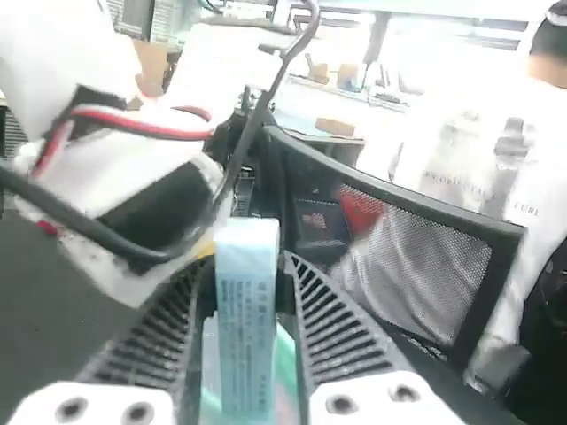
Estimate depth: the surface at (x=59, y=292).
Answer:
Its depth is about 44.7 cm.
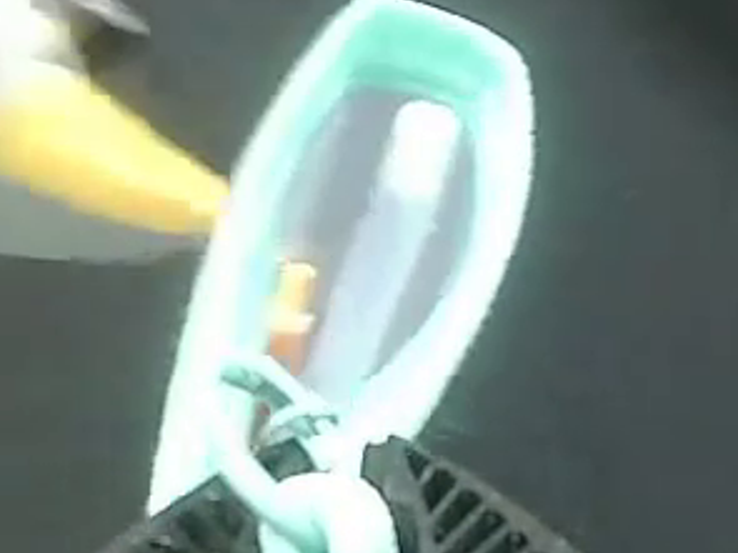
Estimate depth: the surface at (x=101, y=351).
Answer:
Its depth is about 36.9 cm.
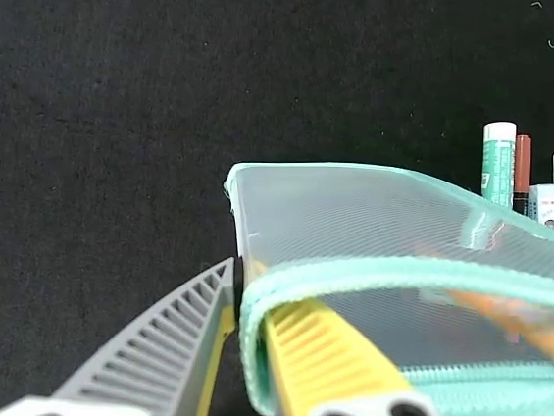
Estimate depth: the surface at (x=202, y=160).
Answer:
Its depth is about 29.1 cm.
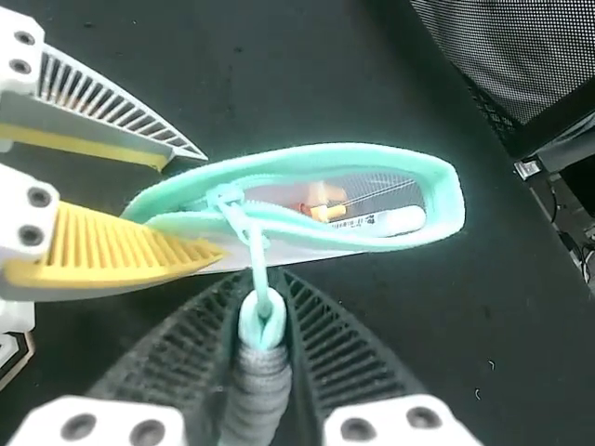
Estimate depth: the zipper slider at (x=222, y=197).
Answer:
Its depth is about 14.0 cm.
